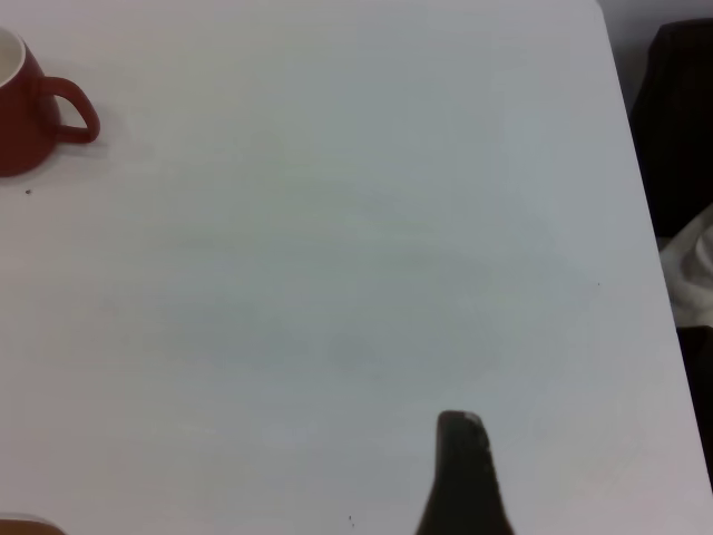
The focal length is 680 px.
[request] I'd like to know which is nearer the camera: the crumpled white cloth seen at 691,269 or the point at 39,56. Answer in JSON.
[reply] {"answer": "point at 39,56"}
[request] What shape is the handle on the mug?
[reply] The mug's handle is a curved loop.
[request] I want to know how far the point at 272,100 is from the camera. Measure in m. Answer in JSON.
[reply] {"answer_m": 0.631}
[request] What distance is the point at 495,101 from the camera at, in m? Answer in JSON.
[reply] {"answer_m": 0.657}
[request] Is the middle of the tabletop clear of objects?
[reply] Yes, it is clear.
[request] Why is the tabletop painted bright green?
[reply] The tabletop is not bright green; it is a pale whitish colour.
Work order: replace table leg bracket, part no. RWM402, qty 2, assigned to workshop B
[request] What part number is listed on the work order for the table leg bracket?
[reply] The part number listed is RWM402.
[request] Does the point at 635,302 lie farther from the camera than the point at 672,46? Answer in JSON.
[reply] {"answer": false}
